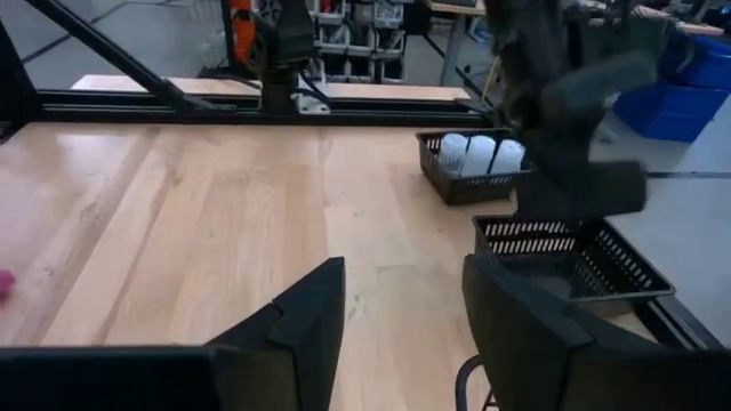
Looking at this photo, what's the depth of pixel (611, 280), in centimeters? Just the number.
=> 38.2
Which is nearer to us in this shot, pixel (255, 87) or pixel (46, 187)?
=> pixel (46, 187)
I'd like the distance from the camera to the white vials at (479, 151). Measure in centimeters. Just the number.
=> 49.2
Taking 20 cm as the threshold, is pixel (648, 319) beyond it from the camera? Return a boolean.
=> true
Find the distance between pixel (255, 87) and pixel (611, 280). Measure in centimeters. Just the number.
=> 61.0
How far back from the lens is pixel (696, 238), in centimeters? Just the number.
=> 189.0
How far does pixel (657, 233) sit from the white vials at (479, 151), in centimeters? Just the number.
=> 194.7
